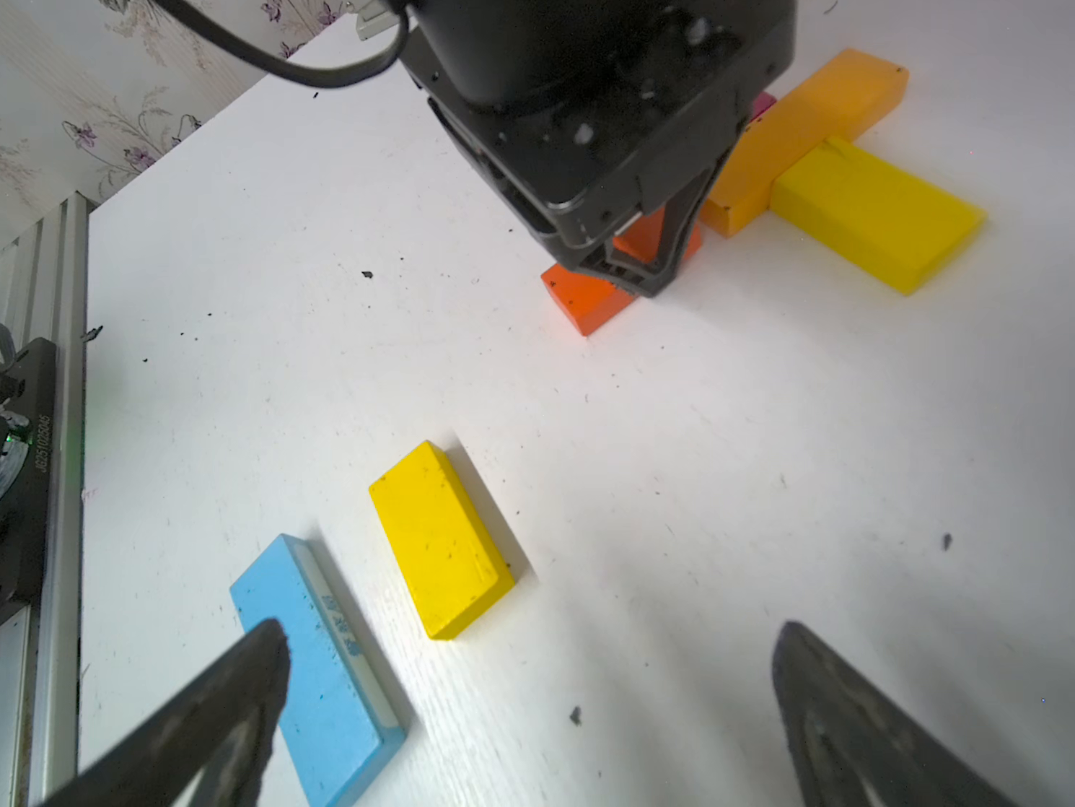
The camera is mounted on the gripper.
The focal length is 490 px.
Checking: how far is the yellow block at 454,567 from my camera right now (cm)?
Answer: About 16 cm.
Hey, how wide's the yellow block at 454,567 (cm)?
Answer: About 3 cm.
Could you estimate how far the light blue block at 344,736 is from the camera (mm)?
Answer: About 152 mm.
